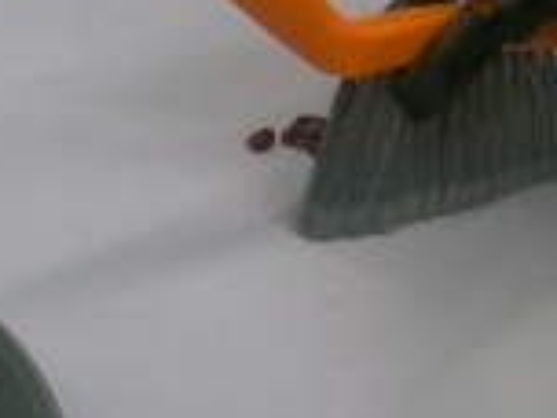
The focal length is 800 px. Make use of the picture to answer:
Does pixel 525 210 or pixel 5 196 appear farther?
pixel 525 210

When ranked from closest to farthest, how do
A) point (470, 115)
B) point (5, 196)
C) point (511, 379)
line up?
point (511, 379)
point (5, 196)
point (470, 115)

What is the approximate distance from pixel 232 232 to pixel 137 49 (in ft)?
0.498

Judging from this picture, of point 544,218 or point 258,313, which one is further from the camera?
point 544,218

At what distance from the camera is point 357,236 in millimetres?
300

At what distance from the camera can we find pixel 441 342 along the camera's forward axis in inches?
10.24

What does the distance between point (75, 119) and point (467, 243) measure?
16.7cm

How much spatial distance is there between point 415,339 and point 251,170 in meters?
0.104

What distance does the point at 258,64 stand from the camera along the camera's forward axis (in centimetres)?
40.8

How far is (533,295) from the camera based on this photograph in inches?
11.44

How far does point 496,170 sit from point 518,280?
6.2 cm

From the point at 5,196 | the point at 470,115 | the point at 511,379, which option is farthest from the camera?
the point at 470,115

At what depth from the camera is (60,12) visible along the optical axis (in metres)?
0.420

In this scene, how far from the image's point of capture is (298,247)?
28.9 cm

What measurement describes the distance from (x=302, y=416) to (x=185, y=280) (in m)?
0.065

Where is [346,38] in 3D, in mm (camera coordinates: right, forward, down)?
(22, 278, -57)

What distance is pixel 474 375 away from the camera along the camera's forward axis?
0.820ft

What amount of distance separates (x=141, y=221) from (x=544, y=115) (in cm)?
18.0

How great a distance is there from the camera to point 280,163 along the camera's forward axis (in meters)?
0.334

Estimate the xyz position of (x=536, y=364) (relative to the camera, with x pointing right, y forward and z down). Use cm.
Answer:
(8.3, 26.0, 5.1)

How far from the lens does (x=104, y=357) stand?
0.227 m

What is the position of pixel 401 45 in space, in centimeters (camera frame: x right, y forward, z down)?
(4.3, 29.2, -5.7)

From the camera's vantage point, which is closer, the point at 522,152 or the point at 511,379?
the point at 511,379
